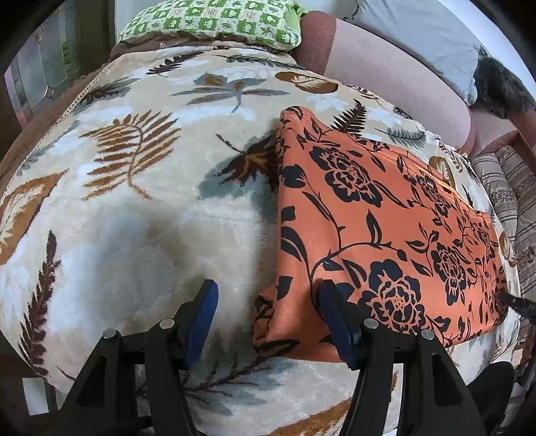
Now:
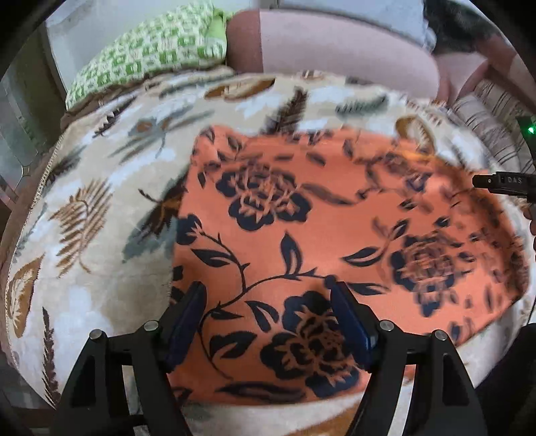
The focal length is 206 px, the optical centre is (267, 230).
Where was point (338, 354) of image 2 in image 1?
[402, 316]
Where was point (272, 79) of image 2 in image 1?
[335, 84]
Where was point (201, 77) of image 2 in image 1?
[270, 57]
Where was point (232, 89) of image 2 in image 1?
[301, 79]
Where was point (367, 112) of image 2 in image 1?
[410, 142]
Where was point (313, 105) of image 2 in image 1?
[370, 120]
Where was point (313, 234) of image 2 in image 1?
[385, 219]
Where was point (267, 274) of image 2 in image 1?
[358, 239]
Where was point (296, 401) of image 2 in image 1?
hidden
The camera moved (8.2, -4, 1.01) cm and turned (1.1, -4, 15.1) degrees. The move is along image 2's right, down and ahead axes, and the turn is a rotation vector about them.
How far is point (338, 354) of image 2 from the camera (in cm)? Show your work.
Same point in image 1: (402, 316)
Lens distortion: too large to triangulate
Depth ≈ 10.6 cm
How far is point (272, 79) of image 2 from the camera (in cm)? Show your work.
Same point in image 1: (335, 84)
Lens distortion: too large to triangulate
Depth ≈ 37.5 cm
